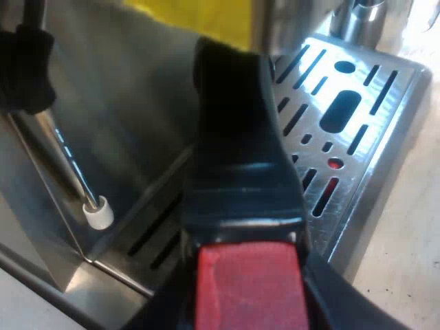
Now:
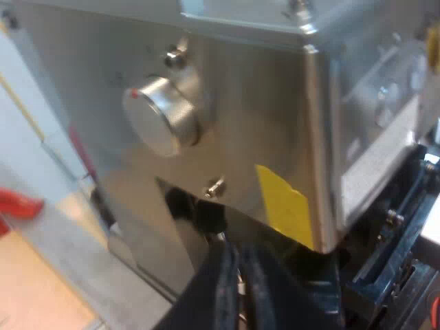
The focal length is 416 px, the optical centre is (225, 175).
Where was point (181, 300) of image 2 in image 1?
on the gripper
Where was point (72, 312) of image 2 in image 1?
out of view
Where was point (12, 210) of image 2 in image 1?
out of view
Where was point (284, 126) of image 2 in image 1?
out of view
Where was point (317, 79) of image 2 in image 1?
out of view
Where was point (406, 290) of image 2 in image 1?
[327, 215]
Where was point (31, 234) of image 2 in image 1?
out of view
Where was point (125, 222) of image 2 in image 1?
out of view
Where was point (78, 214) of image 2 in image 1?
out of view
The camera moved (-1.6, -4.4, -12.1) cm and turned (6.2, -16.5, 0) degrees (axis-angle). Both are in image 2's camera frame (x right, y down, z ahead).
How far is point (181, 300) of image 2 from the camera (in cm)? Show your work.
In image 1: it moves with the camera, so can't triangulate
Depth by eye ≈ 8.5 cm
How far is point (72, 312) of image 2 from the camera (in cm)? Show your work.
In image 1: out of view, so can't triangulate
Depth by eye ≈ 46.6 cm
